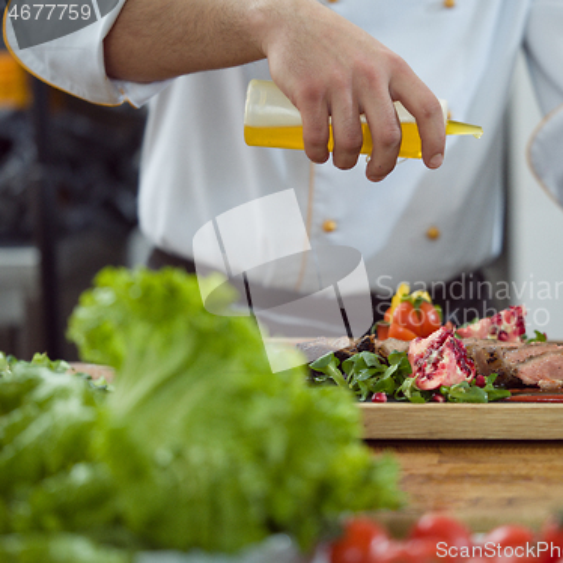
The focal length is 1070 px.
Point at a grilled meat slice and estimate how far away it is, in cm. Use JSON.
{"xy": [535, 363], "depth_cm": 95.1}
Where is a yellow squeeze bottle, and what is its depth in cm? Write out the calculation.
Position in the image: (289, 128)
Edges: (247, 116), (479, 137)
Size in the image = √((479 − 247)² + (137 − 116)²) = 233 px
Real size ≈ 19.1 cm
Depth = focal length × real size ÷ size in the image = 1070 × 19.1 ÷ 233 = 87.7 cm
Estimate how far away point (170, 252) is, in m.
1.273
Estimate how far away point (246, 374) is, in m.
0.611
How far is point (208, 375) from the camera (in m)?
0.611
